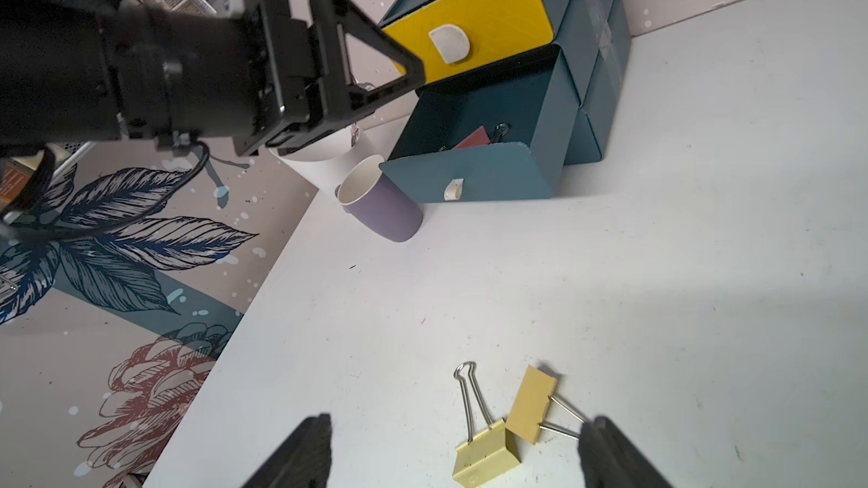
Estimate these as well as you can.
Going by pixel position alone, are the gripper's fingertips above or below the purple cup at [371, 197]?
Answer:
below
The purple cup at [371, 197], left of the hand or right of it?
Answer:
left
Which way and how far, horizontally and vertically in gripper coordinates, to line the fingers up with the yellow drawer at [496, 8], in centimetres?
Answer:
3.5 cm right, 10.0 cm up
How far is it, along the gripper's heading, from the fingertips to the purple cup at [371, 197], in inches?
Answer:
about 14.6 in
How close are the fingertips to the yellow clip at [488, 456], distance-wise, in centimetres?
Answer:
about 22.6 cm
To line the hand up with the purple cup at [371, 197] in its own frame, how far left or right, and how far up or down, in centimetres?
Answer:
10.5 cm left, 9.5 cm down
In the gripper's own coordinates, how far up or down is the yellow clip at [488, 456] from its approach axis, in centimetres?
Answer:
19.1 cm down
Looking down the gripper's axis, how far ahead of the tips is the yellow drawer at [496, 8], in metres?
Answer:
about 0.303 m
